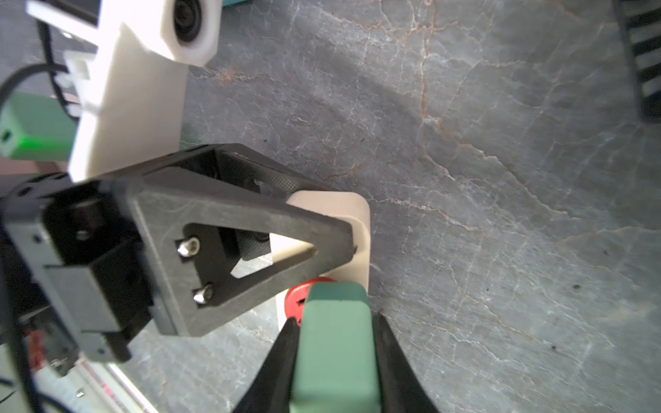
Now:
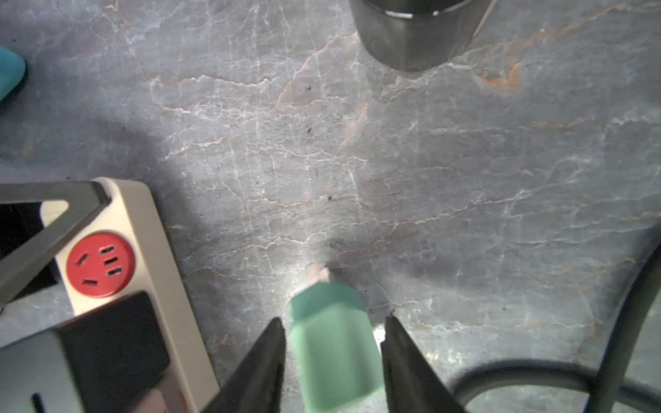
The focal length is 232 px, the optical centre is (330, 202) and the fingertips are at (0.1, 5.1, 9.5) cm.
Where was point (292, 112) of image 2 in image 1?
[571, 260]
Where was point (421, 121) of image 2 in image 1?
out of view
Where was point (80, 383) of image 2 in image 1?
out of view
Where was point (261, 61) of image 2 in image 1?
[574, 192]
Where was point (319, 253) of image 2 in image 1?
[509, 376]
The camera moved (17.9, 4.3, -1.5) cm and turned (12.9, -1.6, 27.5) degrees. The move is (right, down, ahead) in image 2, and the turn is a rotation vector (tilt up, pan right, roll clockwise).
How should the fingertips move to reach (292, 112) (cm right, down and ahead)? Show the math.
In image 1: (571, 260)
Lens distortion: small
With the camera's turn undone = (571, 260) rotated by (-12.9, 1.6, -27.5) degrees = (603, 189)
Parallax in x = 603 - 292 = 311 px
Pixels from centre = 603 - 330 = 273 px
Depth = (focal length · move right - pixels from centre · move ahead) / parallax = (232 · 17.9 - 273 · (-1.5)) / 311 = (4152.8 - (-409.5)) / 311 = 4562.3 / 311 = 14.7 cm
Right of the camera ≈ -2.4 cm
Down from the camera ≈ -5.3 cm
From the fingertips = (right, down, depth) - fingertips = (-2.4, -5.3, 14.7) - (0.1, 5.1, 9.5) = (-2.5, -10.4, 5.2) cm
Between the fingers? no
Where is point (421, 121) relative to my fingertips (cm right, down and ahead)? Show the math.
In image 1: out of view, so can't triangulate
Depth ≈ 12.8 cm
Right of the camera ≈ 5.0 cm
Down from the camera ≈ -4.2 cm
From the fingertips = (right, down, depth) - fingertips = (5.0, -4.2, 12.8) - (0.1, 5.1, 9.5) = (4.9, -9.3, 3.3) cm
Between the fingers? no
